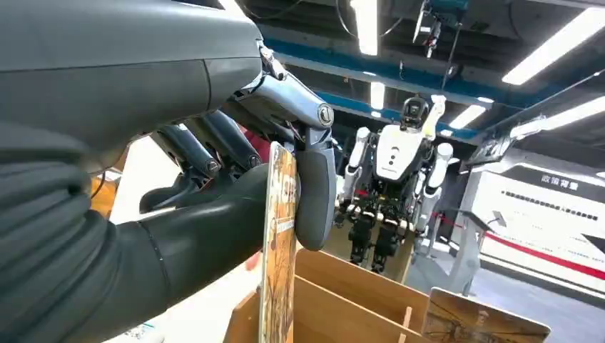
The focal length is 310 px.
Estimate depth: point (109, 195).
56.2 centimetres, roughly.
Estimate depth: point (364, 156).
225.7 centimetres, roughly.
Estimate depth: point (348, 324).
21.5 centimetres, roughly.
Estimate depth: point (394, 194).
218.2 centimetres, roughly.
Estimate depth: point (312, 296).
22.5 centimetres, roughly.
Estimate depth: point (337, 276).
24.7 centimetres, roughly.
Point (414, 142) closer than 100 centimetres to the lens?
Nope
How far do you reckon point (337, 276) is from point (364, 156)?
Straight line: 206.6 centimetres.
